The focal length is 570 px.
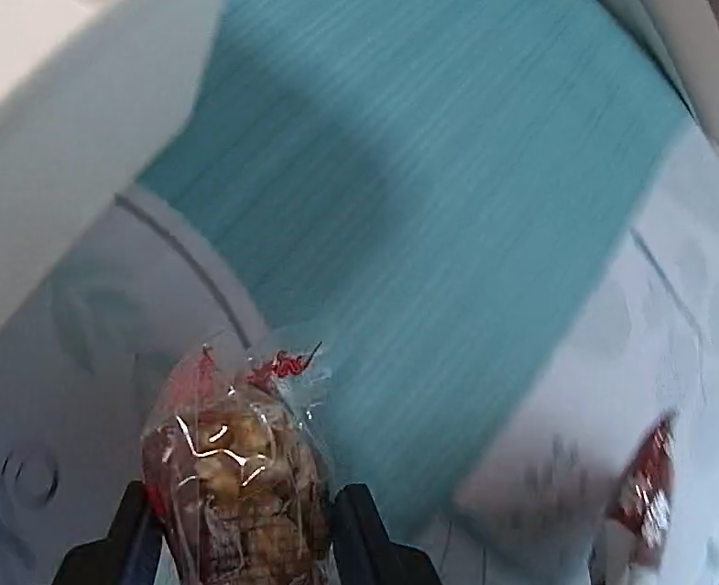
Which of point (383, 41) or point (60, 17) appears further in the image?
point (383, 41)

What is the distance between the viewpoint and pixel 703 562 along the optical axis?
0.200 m

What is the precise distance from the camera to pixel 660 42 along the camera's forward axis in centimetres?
20.8

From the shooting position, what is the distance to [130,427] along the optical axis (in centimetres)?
13.7

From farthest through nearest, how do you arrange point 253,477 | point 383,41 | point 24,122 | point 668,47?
point 668,47, point 383,41, point 253,477, point 24,122

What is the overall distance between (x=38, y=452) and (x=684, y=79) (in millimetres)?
287

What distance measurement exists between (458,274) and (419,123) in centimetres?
5.0

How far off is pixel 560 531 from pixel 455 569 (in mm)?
42

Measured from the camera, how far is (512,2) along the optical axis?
0.203 meters

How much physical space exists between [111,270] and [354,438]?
82 mm

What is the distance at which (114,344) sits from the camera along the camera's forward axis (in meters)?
0.139

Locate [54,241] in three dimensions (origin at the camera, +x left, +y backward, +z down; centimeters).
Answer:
(7.3, -12.3, -1.4)

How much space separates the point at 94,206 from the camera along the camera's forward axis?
134 mm

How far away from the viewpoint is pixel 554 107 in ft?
0.653

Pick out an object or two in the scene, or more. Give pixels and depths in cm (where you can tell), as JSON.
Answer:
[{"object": "round printed mat", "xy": [60, 471], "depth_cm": 12.9}, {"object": "clear-wrapped nut snack", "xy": [244, 526]}]

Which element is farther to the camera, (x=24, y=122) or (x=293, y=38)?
(x=293, y=38)

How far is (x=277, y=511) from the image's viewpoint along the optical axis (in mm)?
99

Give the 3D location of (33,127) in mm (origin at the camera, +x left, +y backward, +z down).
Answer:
(48, -73, -27)
